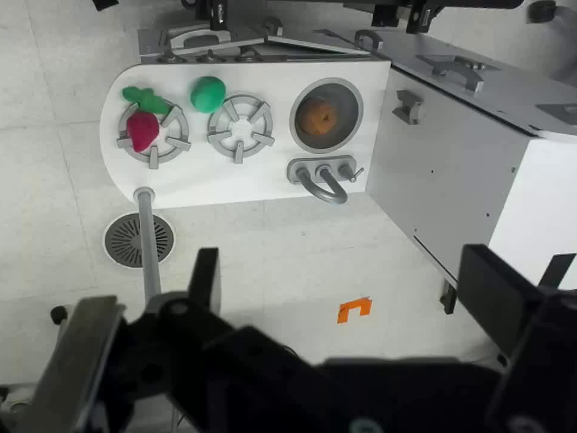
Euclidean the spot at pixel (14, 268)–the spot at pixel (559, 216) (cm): 146
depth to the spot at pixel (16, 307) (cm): 143
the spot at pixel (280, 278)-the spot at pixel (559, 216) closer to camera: spot at pixel (559, 216)
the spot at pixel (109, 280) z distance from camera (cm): 146
